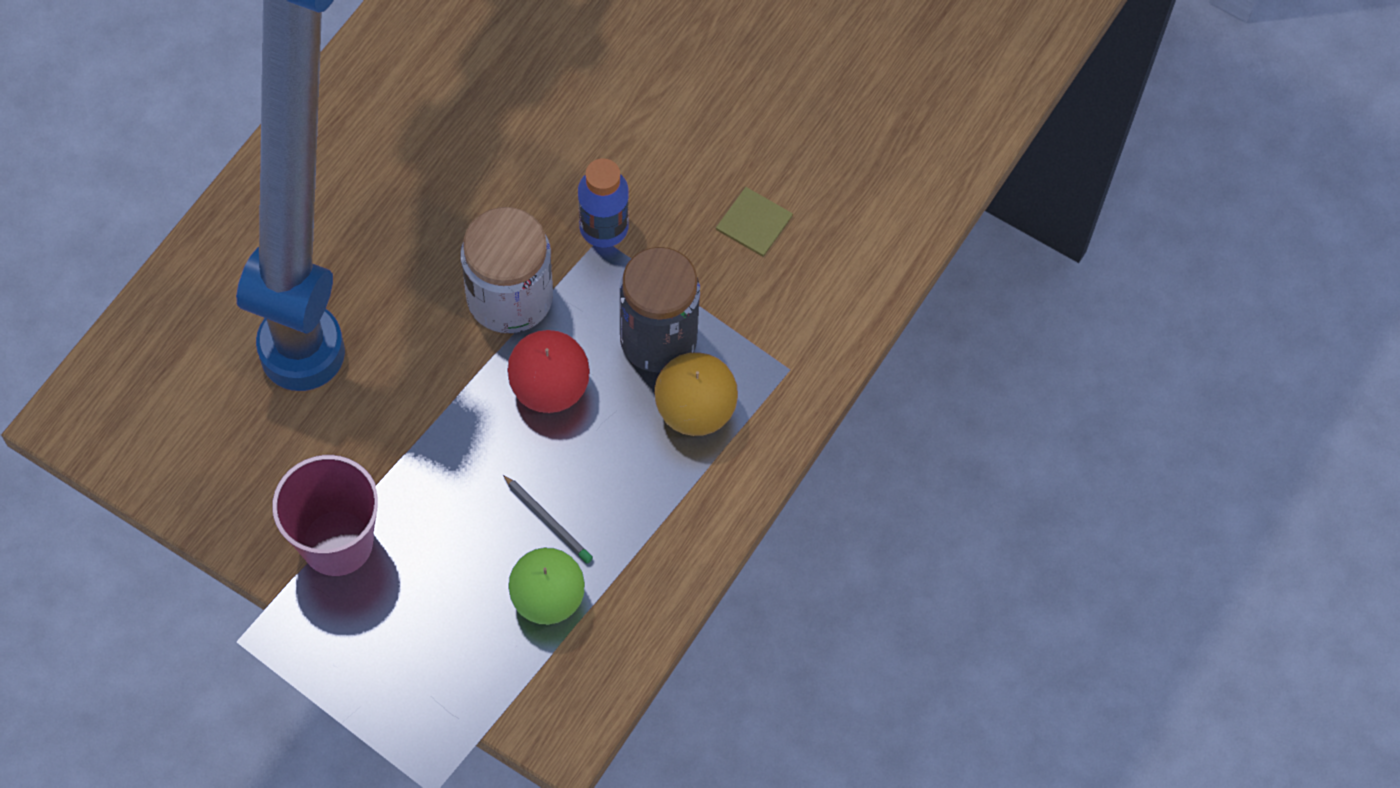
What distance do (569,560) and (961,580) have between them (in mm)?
1008

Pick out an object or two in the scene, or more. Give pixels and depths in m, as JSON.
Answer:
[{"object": "pencil", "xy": [548, 520], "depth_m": 2.121}, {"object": "cup", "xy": [328, 513], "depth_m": 2.123}]

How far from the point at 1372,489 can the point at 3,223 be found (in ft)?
5.70

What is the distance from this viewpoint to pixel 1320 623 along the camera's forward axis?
9.722 ft

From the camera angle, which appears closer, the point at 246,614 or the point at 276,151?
the point at 276,151

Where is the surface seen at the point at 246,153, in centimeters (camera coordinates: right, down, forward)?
(-41.5, -22.0, 227.3)

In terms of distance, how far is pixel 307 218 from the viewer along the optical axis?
1997 mm

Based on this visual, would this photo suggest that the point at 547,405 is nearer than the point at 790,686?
Yes

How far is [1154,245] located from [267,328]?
139.7 centimetres

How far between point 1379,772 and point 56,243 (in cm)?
173.6

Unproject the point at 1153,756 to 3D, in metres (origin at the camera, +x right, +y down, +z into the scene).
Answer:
(0.527, 0.421, 2.890)

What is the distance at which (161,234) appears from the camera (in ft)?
10.30

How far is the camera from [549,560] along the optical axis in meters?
2.05

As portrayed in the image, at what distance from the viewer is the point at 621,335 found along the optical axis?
217.1 centimetres

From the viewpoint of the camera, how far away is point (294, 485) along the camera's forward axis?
206.2cm

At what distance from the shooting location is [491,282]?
211.8cm

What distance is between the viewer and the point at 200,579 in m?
2.95

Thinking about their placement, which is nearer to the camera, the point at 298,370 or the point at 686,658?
the point at 298,370
